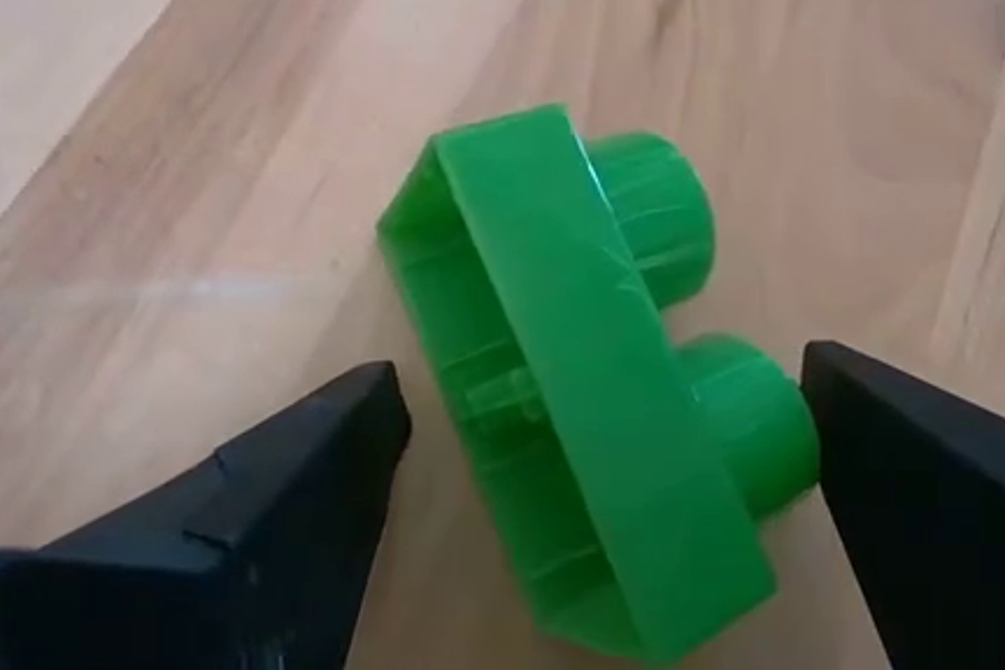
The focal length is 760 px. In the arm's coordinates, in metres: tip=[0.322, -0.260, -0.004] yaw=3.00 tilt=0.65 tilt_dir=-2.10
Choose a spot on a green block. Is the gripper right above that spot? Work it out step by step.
Green block: at (589, 396)
Going straight down, the gripper lands at: (571, 395)
Offset right in the image ≈ -0.012 m (measured parallel to the ground, though from here the point appears right of the landing spot)
Offset up in the image ≈ -0.004 m
Image right, in the arm's axes = (cos(yaw), sin(yaw)) = (cos(3.00), sin(3.00)) = (-0.990, 0.141)
Image up, in the arm's axes = (-sin(yaw), cos(yaw)) = (-0.141, -0.990)
Move = offset right * image right + offset up * image up = -0.012 * (-0.990, 0.141) + (-0.004) * (-0.141, -0.990) = (0.012, 0.002) m
Target = tip + move = (0.322, -0.260) + (0.012, 0.002) = (0.334, -0.258) m
Length of the move = sqrt(0.012^2 + 0.002^2) = 0.012 m
Lined up (within 0.02 m)? 0.012 < 0.02, so yes
